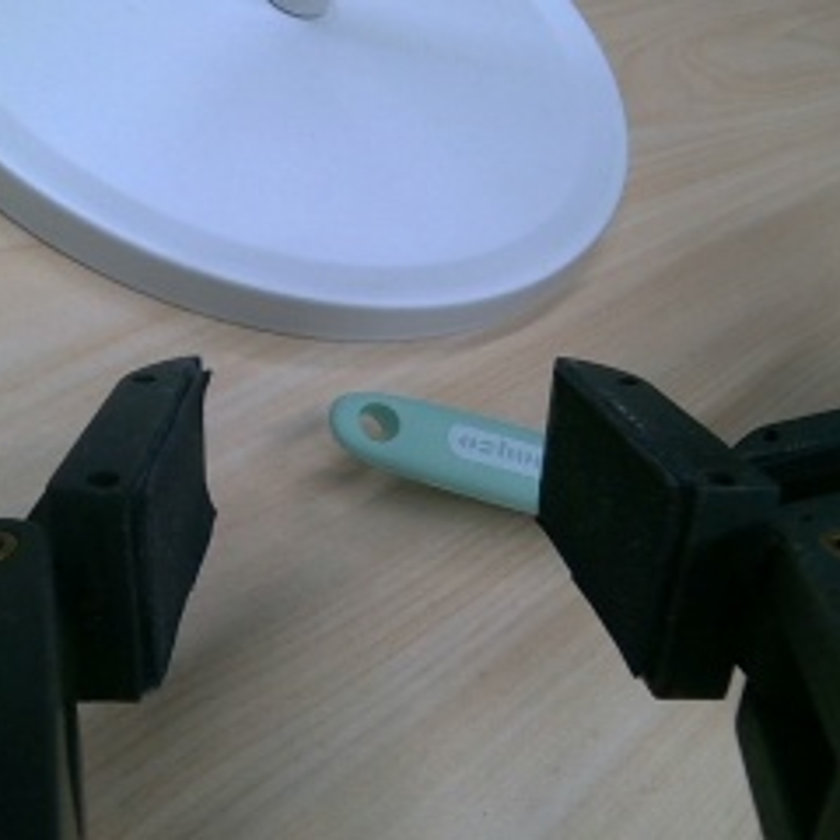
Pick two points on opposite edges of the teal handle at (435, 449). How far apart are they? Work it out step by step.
Actual size ≈ 1.5 cm
Endpoints: (427, 481), (448, 407)
Size in the image = √((448 − 427)² + (481 − 407)²) = 77 px
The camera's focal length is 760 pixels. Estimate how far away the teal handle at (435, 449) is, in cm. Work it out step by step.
Depth = focal length × actual size / size in the image = 760 × 1.5 / 77 = 14.8 cm
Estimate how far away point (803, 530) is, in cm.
7.2
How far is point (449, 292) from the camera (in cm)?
17.1
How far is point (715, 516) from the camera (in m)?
0.075
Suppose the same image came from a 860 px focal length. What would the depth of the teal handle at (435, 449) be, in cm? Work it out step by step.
Depth = focal length × actual size / size in the image = 860 × 1.5 / 77 = 16.8 cm
